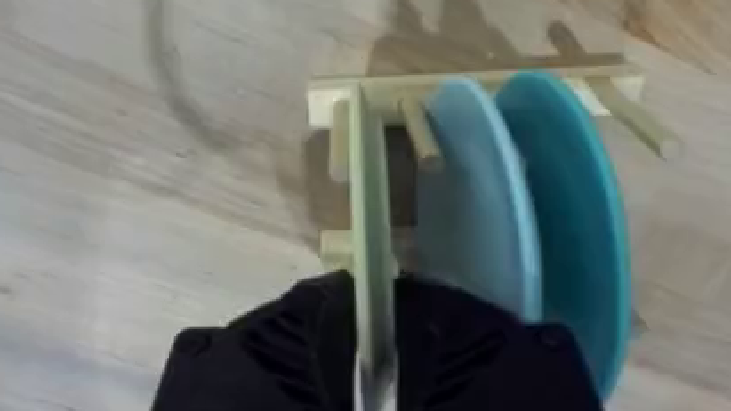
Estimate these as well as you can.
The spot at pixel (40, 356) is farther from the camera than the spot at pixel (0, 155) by 4.6 centimeters.
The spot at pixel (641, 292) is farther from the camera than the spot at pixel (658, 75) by 4.6 centimeters.
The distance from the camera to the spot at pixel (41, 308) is 30.4 centimeters.
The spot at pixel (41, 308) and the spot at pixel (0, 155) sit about 7.7 centimeters from each other.
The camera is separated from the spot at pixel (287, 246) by 29.1 centimeters.
